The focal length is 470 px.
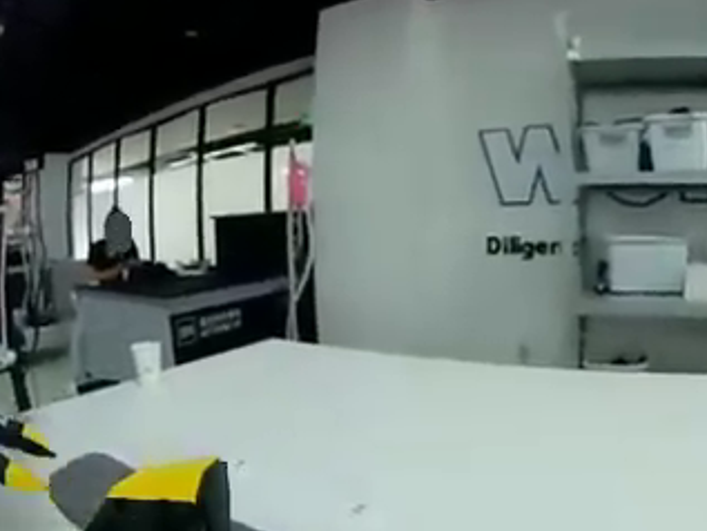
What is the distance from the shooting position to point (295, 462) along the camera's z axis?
61.1 centimetres

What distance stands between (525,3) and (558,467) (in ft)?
8.888

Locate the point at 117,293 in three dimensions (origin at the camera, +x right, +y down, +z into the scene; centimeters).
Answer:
(-137.5, 15.8, 246.8)

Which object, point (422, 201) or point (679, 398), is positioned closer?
point (679, 398)

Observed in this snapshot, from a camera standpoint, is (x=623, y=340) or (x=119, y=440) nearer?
(x=119, y=440)

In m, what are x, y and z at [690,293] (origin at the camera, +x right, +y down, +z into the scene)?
(1.457, 0.133, 1.682)

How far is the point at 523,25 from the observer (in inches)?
94.52

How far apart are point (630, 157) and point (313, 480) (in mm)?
1921

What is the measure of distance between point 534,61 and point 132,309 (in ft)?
8.665

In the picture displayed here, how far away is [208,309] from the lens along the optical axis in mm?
2564

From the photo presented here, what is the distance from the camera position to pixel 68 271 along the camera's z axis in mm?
5016

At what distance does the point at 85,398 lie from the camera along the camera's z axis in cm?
84.3

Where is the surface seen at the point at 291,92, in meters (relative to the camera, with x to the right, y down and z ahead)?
(-0.597, -1.484, 3.920)

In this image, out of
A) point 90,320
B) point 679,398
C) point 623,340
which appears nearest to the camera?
point 679,398

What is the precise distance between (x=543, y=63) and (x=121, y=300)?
8.949 feet

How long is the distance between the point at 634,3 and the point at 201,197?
4.119 meters

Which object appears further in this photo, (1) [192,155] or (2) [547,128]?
(1) [192,155]

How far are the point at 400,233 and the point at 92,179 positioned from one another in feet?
17.682

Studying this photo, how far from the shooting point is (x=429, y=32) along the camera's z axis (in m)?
2.695

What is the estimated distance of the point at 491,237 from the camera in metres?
2.629

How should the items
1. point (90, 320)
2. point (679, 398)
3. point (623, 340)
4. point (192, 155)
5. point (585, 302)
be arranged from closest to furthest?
point (679, 398) → point (585, 302) → point (623, 340) → point (90, 320) → point (192, 155)

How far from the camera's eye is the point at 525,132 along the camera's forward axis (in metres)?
2.468

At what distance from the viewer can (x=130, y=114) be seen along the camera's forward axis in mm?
5096
